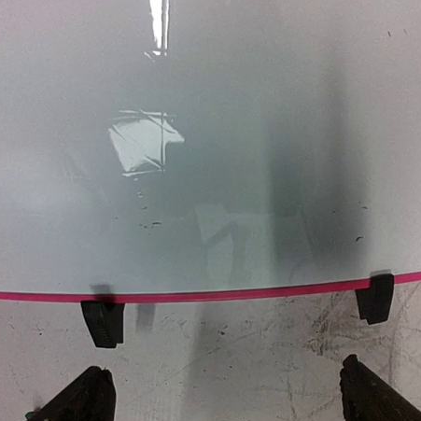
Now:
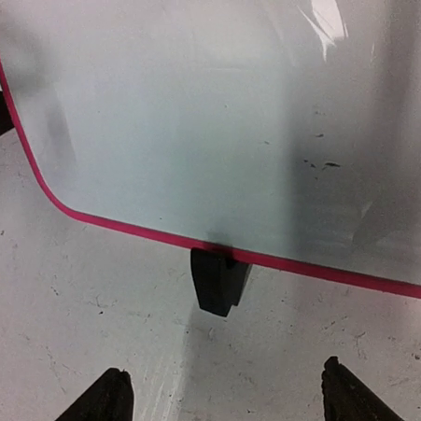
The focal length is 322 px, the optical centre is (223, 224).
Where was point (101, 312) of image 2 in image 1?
[40, 333]
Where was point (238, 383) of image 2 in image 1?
[118, 362]
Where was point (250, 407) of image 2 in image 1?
[127, 376]
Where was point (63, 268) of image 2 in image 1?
[16, 310]
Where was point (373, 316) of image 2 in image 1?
[190, 310]
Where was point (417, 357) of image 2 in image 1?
[223, 333]
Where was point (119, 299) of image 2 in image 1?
[50, 322]
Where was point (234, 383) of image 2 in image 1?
[116, 362]
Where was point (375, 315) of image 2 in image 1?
[191, 309]
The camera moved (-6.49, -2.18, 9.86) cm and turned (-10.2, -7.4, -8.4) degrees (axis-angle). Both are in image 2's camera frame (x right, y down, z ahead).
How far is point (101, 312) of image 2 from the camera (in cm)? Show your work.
In image 1: (40, 333)
Lens distortion: too large to triangulate
Depth ~ 16.7 cm
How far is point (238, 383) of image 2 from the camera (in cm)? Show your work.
In image 1: (118, 362)
Lens distortion: too large to triangulate
Depth ~ 13.4 cm
